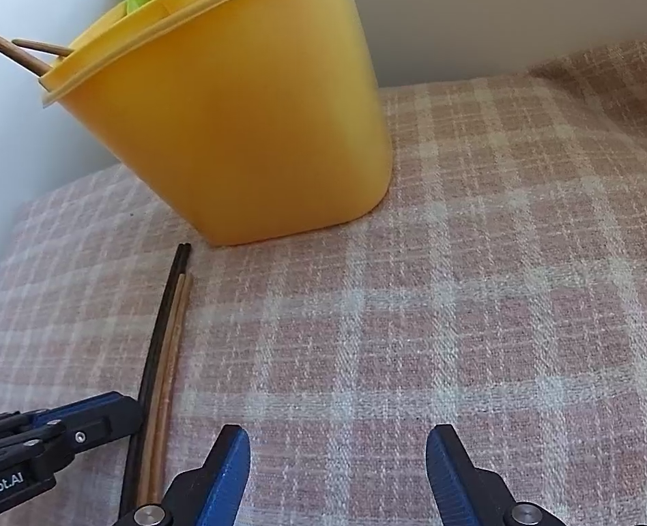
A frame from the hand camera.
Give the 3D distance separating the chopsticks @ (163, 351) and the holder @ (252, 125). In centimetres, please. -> 12.3 cm
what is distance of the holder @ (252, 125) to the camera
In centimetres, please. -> 16.1 cm
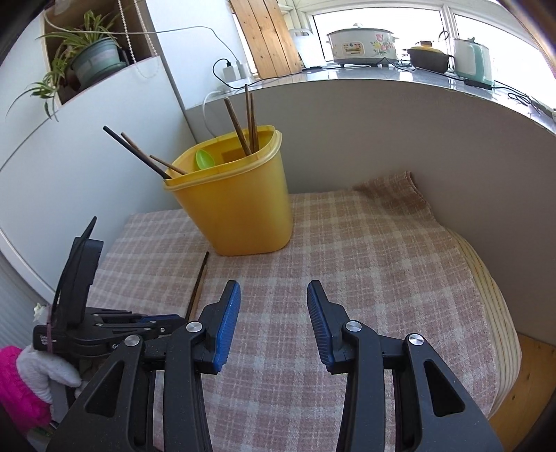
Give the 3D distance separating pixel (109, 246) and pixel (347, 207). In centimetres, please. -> 54.1 cm
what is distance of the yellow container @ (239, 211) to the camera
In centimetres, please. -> 23.2 cm
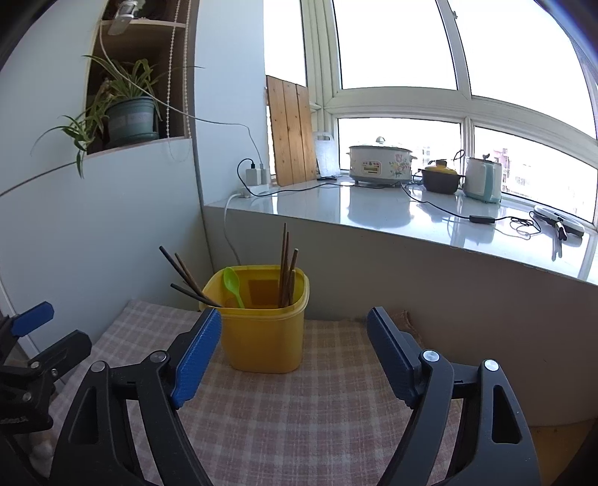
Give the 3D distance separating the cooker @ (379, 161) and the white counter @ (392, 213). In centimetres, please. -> 37.3 cm
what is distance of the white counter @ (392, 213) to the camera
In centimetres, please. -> 43.7 cm
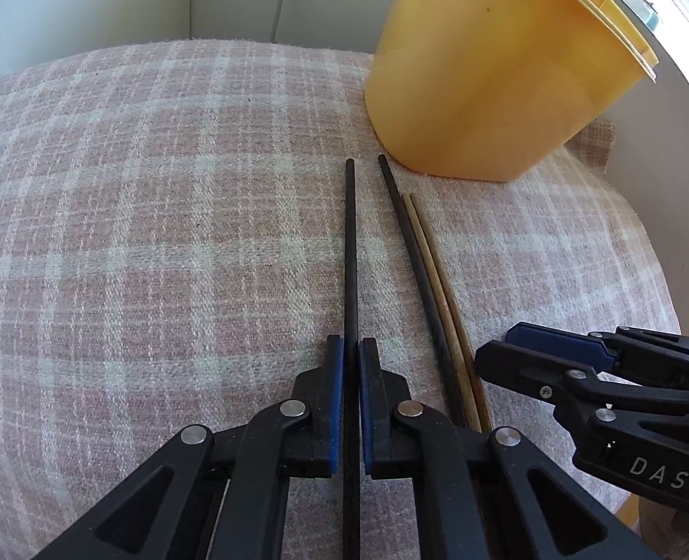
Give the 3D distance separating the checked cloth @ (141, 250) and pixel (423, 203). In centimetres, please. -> 11.8 cm
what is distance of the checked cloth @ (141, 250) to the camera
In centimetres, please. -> 9.1 cm
